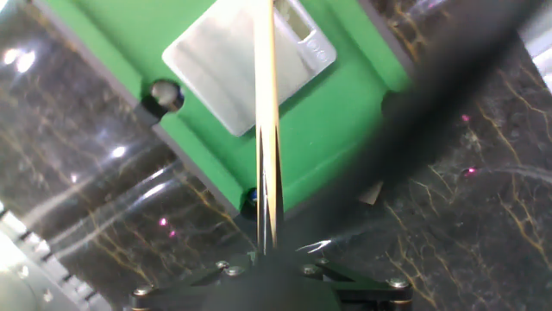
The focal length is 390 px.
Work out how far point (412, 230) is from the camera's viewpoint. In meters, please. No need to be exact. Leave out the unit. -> 0.47
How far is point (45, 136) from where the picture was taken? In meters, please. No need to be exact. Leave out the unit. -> 0.46
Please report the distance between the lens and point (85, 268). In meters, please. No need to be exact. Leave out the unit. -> 0.52
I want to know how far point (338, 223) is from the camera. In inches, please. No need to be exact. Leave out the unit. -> 19
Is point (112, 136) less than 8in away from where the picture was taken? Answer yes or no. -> No
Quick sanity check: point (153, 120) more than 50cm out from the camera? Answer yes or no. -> No
